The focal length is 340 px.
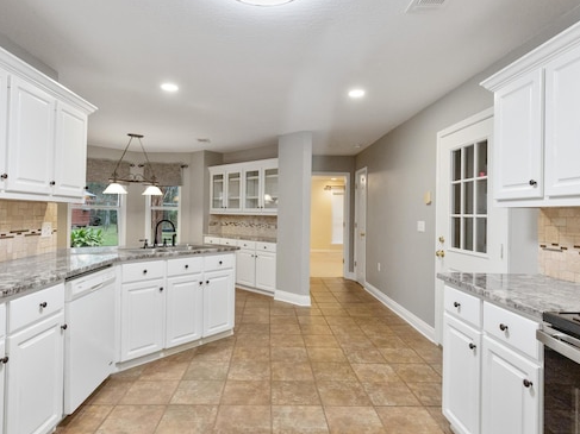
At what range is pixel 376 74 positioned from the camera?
9.34ft

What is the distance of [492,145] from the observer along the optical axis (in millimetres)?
2701

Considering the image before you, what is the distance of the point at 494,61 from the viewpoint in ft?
8.58

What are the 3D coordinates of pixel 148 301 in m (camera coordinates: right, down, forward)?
(-1.14, 0.68, 2.71)

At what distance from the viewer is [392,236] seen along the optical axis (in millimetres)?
4742

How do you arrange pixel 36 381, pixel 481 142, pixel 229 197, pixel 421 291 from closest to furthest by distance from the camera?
pixel 36 381, pixel 481 142, pixel 421 291, pixel 229 197

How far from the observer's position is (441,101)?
343 cm

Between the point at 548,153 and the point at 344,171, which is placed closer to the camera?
the point at 548,153

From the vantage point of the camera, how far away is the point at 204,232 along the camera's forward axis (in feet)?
20.8

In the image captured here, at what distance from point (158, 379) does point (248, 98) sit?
2655 mm

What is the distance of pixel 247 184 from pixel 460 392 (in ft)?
14.7

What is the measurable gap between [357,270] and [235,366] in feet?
13.6

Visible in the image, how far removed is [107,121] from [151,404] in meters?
3.62

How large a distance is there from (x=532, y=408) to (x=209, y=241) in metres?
5.30

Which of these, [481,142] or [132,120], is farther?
[132,120]

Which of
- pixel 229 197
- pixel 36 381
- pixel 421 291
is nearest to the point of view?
pixel 36 381

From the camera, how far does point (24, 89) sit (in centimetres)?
196

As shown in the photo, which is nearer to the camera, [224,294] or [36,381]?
[36,381]

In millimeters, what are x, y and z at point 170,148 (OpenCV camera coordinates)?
(-2166, -1248, 6086)

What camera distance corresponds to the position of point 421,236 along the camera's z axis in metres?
3.86

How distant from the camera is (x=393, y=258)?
15.3 ft

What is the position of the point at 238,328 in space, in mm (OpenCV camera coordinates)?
(-570, 1222, 3746)

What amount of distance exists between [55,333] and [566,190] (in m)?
2.66
